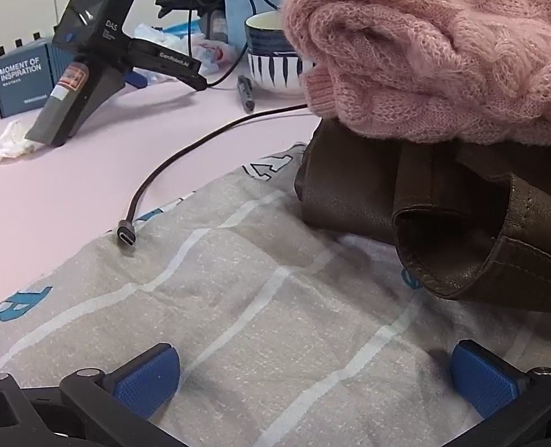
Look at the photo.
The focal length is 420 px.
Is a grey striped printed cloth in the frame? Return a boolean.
True
